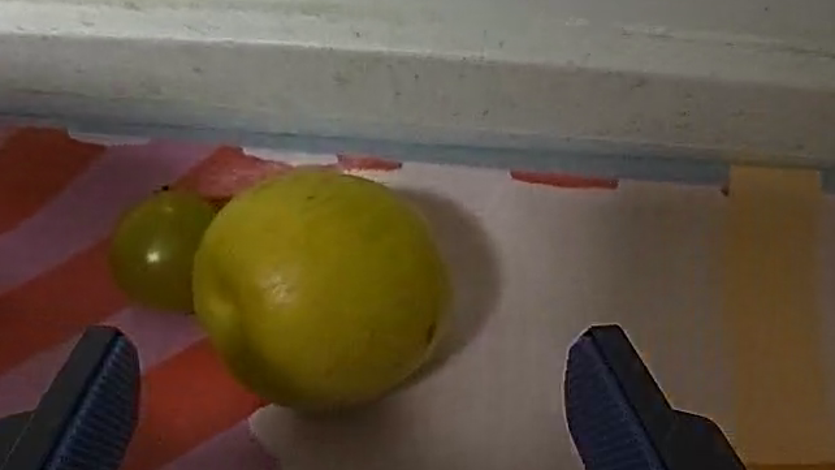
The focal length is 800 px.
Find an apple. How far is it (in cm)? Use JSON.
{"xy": [323, 288], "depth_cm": 13.9}
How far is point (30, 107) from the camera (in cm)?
21.8
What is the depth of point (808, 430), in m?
0.146
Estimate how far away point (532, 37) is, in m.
0.179
